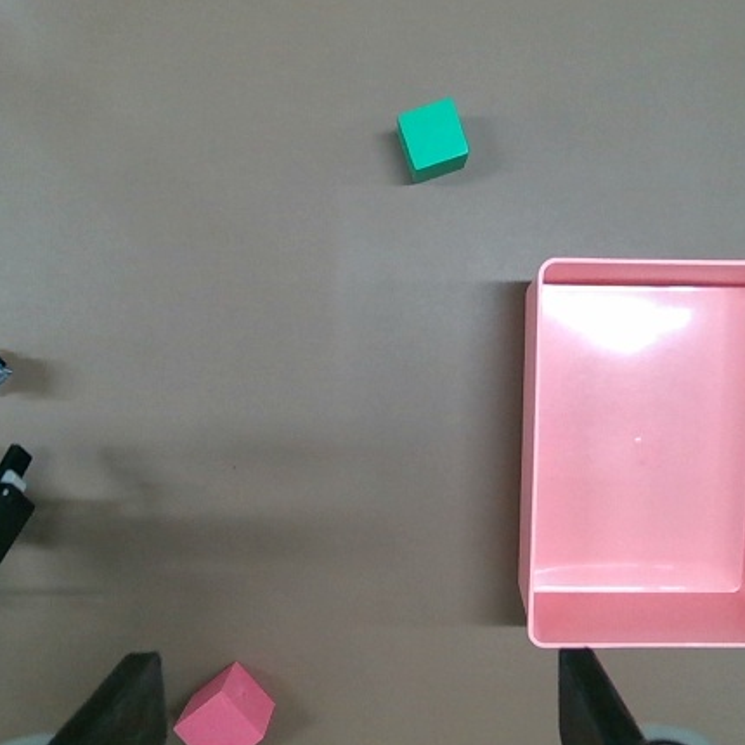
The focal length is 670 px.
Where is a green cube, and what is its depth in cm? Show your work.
Location: (430, 130)
Opposite edges: (404, 149), (462, 130)
Apparent span = √((462 - 404)² + (149 - 130)²) = 61 px
True span ≈ 5.2 cm
Depth = focal length · true span / apparent span = 670 · 5.2 / 61 = 57.1 cm
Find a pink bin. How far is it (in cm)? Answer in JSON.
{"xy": [676, 376], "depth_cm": 63.7}
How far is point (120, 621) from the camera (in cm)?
66.4
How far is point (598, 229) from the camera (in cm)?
62.5
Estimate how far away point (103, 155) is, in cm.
61.6
